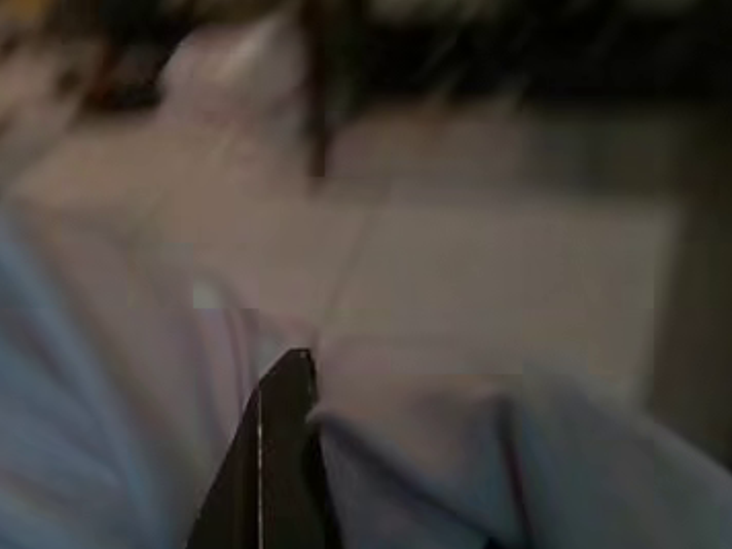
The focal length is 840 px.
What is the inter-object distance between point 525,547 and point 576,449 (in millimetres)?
11

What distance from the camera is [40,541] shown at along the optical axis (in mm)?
88

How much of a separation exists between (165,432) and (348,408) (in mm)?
22

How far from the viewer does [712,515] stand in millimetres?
77

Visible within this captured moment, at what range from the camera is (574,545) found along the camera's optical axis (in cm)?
7.3

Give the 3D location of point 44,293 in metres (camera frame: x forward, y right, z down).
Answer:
(0.100, -0.040, 0.002)

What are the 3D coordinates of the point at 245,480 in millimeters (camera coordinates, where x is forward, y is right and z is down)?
(79, -11, 19)

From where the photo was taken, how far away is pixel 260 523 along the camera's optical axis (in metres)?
0.075

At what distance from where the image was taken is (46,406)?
3.72 inches

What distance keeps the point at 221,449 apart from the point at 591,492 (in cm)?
4.1

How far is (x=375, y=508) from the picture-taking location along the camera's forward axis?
0.262 ft

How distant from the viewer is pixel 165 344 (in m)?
0.101

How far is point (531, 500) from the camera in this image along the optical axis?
7.6 centimetres

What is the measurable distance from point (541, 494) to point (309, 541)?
0.021 metres

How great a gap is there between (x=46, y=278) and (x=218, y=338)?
0.023 metres

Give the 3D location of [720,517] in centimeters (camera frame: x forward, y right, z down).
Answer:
(7.8, 3.1, 2.1)

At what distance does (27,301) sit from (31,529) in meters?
0.027

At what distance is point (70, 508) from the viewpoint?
0.294ft
